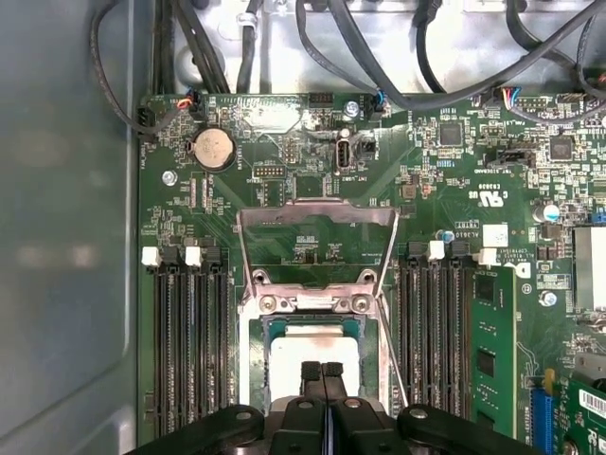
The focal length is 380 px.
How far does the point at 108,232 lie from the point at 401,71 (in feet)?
0.569

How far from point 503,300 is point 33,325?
180mm

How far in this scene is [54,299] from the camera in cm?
13.1

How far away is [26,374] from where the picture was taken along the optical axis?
11.8 centimetres

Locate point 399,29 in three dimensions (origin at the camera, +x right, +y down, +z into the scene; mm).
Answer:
(55, -113, 208)

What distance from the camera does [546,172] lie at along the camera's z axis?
7.65 inches

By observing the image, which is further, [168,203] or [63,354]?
[168,203]

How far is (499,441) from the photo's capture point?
0.092 meters

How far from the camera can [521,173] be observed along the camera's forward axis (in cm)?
19.4

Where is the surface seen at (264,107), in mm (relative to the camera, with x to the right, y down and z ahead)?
(-19, -65, 195)

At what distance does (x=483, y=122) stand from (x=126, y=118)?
176 millimetres

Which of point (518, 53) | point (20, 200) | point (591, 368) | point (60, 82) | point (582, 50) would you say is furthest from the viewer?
point (518, 53)

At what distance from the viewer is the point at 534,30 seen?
212 millimetres

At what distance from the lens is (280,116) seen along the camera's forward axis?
0.195m

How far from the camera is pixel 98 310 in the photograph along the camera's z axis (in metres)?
0.161

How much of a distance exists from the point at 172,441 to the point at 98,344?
3.47 inches

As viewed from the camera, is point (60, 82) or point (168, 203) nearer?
point (60, 82)
